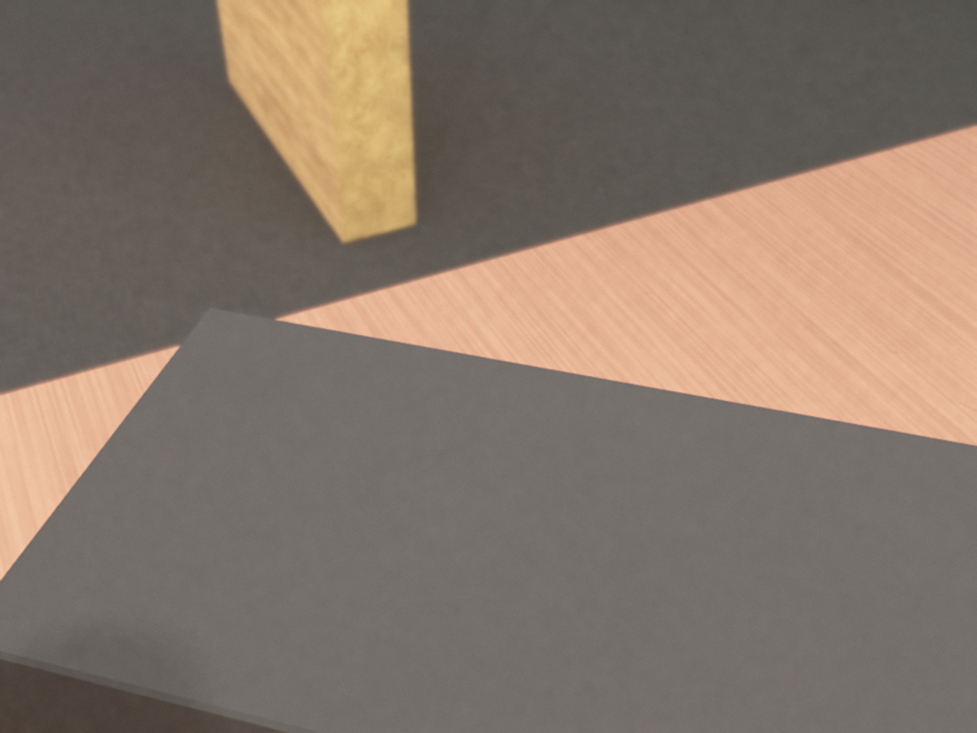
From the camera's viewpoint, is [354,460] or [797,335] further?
[797,335]

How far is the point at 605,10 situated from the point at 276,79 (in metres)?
0.813

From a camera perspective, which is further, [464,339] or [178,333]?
[178,333]

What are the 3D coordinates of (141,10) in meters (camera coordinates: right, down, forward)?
(-0.671, -0.690, 2.240)

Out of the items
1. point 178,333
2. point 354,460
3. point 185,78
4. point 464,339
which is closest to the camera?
point 354,460

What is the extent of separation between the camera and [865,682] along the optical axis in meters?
0.167

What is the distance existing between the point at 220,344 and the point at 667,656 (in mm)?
107

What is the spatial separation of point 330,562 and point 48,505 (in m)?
0.083

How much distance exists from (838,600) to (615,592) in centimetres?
3.4

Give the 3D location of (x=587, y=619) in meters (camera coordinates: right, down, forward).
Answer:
(0.015, 0.038, 0.176)

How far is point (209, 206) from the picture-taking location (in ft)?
5.569

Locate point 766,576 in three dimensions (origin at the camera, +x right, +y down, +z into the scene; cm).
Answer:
(4.4, 3.3, 18.2)

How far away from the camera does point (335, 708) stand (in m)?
0.164

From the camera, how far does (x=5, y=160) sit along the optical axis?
179.6 cm

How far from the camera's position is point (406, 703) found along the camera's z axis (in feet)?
0.539

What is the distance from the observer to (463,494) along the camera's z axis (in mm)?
196

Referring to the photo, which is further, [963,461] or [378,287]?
[378,287]

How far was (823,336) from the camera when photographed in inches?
11.03

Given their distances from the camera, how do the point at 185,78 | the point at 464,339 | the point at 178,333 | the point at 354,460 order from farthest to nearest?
1. the point at 185,78
2. the point at 178,333
3. the point at 464,339
4. the point at 354,460

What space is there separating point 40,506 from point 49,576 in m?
0.059

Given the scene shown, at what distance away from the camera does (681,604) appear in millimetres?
178

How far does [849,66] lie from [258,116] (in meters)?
1.046

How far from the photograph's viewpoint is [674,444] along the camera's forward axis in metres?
0.205
